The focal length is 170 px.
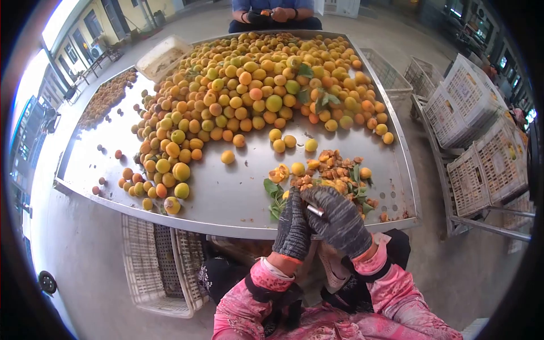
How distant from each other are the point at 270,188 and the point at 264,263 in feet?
0.69

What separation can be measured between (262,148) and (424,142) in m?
1.02

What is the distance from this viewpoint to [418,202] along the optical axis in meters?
0.35

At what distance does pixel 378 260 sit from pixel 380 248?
23 millimetres

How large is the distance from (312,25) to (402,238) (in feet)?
3.67

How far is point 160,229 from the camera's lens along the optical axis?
2.460ft

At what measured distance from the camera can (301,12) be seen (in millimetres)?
703

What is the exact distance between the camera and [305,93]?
49.9 centimetres

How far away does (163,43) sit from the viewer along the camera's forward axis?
0.70m

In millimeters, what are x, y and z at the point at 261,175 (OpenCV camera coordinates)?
(-39, 38, 474)

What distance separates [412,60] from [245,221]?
5.496 ft

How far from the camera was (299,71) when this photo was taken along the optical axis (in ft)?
1.60

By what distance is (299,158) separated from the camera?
0.52 meters

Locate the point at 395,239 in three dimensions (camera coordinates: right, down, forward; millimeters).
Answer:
(273, 177, 297)

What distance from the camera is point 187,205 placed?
45.4 centimetres

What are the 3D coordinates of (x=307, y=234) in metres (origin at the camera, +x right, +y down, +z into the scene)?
(0.052, 0.119, 0.264)

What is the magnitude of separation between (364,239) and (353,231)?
0.03m

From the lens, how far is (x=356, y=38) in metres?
1.58
